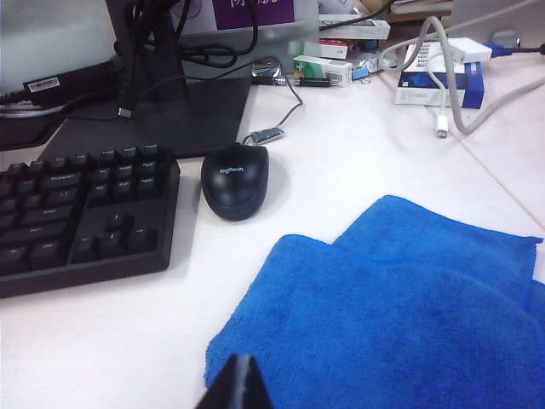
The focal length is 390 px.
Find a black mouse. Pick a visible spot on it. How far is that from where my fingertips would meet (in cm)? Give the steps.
Where the fingertips would meet: at (242, 360), depth ≈ 9.5 cm
Black mouse: at (235, 170), depth ≈ 33.2 cm
Ahead = object depth − fingertip depth = 33.2 − 9.5 = 23.7 cm
Right of the fingertips ≈ -2.9 cm
Down from the fingertips ≈ -6.8 cm
Distance = √(ahead² + right² + down²) = √(23.7² + (-2.9)² + (-6.8)²) = 24.8 cm
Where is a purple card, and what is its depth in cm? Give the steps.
Pixel: (232, 13)
Edges: (215, 14), (293, 14)
Apparent size = 293 − 215 = 78 px
Physical size ≈ 11.0 cm
Depth = focal length × physical size / apparent size = 390 × 11.0 / 78 = 55.0 cm
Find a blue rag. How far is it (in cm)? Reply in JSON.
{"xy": [343, 328], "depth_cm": 21.7}
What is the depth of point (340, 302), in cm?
22.9
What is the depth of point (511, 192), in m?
0.328
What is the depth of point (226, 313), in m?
0.256
